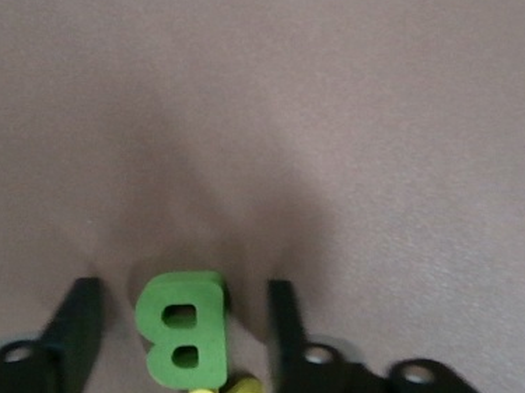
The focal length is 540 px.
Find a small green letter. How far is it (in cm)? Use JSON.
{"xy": [179, 308], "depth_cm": 15.4}
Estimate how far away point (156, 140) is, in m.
0.152
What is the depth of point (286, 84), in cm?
14.9
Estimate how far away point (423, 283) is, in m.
0.152
